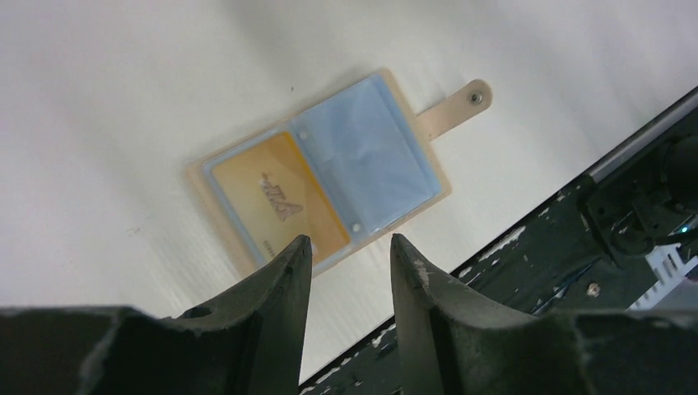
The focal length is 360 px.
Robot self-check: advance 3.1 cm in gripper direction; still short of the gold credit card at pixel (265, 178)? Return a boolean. true
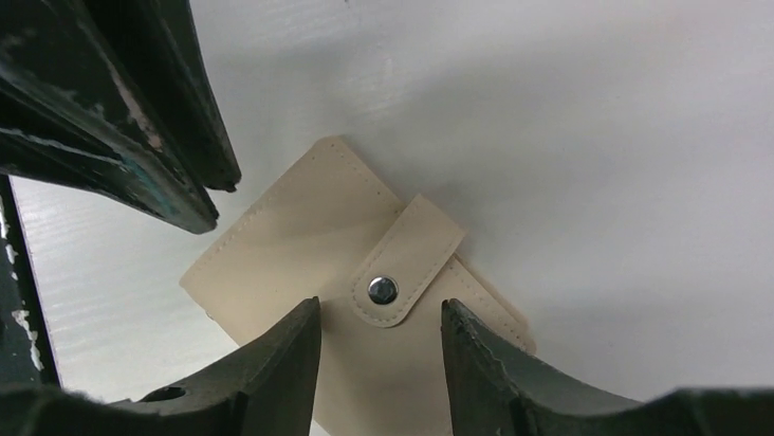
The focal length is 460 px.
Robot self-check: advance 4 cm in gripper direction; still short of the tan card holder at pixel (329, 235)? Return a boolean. false
